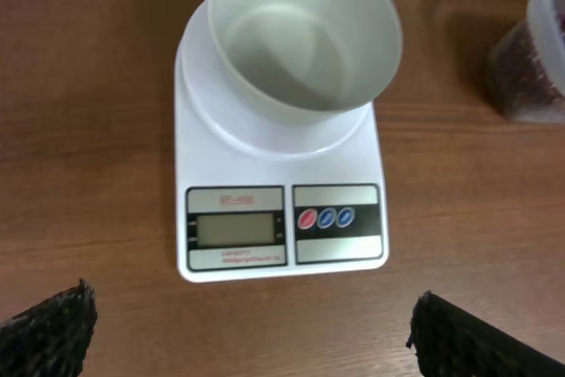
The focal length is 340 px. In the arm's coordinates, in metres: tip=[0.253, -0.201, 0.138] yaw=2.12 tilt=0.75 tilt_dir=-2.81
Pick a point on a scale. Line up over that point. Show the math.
Scale: at (281, 207)
Going straight down, the gripper lands at: (215, 294)
Offset right in the image ≈ 0.042 m
Offset up in the image ≈ 0.059 m
Image right, in the arm's axes = (cos(yaw), sin(yaw)) = (cos(2.12), sin(2.12)) = (-0.522, 0.853)
Image up, in the arm's axes = (-sin(yaw), cos(yaw)) = (-0.853, -0.522)
Move = offset right · image right + offset up · image up = 0.042 · (-0.522, 0.853) + 0.059 · (-0.853, -0.522) = (-0.072, 0.005) m
Goal = tip + move = (0.253, -0.201) + (-0.072, 0.005) = (0.181, -0.196) m
Length of the move = √((-0.072)² + 0.005²) = 0.072 m
Lined up already (within 0.02 m)? 0.072 ≥ 0.02, so no
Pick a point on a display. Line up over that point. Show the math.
Display: at (223, 229)
Going straight down, the gripper lands at: (215, 294)
Offset right in the image ≈ 0.002 m
Offset up in the image ≈ 0.042 m
Image right, in the arm's axes = (cos(yaw), sin(yaw)) = (cos(2.12), sin(2.12)) = (-0.522, 0.853)
Image up, in the arm's axes = (-sin(yaw), cos(yaw)) = (-0.853, -0.522)
Move = offset right · image right + offset up · image up = 0.002 · (-0.522, 0.853) + 0.042 · (-0.853, -0.522) = (-0.037, -0.020) m
Goal = tip + move = (0.253, -0.201) + (-0.037, -0.020) = (0.216, -0.221) m
Length of the move = √((-0.037)² + (-0.020)²) = 0.042 m
Lined up already (within 0.02 m)? 0.042 ≥ 0.02, so no
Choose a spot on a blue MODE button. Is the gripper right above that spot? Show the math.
Blue MODE button: at (346, 215)
Going straight down, the gripper lands at: (215, 294)
Offset right in the image ≈ 0.092 m
Offset up in the image ≈ 0.056 m
Image right, in the arm's axes = (cos(yaw), sin(yaw)) = (cos(2.12), sin(2.12)) = (-0.522, 0.853)
Image up, in the arm's axes = (-sin(yaw), cos(yaw)) = (-0.853, -0.522)
Move = offset right · image right + offset up · image up = 0.092 · (-0.522, 0.853) + 0.056 · (-0.853, -0.522) = (-0.096, 0.049) m
Goal = tip + move = (0.253, -0.201) + (-0.096, 0.049) = (0.157, -0.152) m
Length of the move = √((-0.096)² + 0.049²) = 0.108 m
Lined up (within 0.02 m)? 0.108 ≥ 0.02, so no
